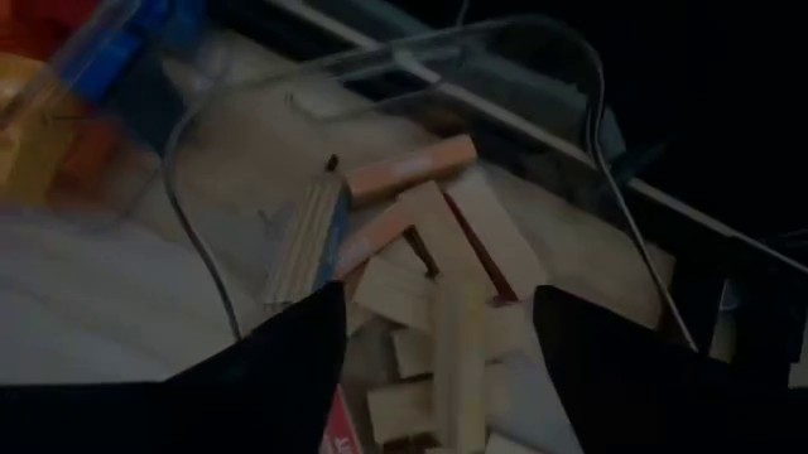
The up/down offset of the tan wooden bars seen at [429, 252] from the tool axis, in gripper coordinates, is 3.8 centimeters down.
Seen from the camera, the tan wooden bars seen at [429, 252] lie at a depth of 22.8 centimeters.
